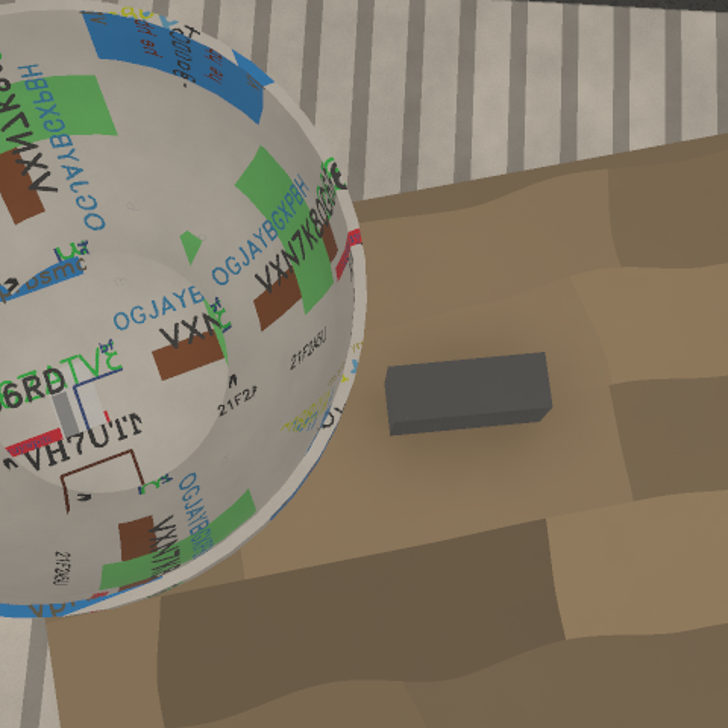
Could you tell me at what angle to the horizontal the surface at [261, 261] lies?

Approximately 57°

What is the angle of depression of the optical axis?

Approximately 76°

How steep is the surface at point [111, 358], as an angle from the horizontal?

Approximately 0°

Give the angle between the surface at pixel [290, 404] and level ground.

Approximately 60°

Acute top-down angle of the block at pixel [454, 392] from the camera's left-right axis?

Approximately 6°

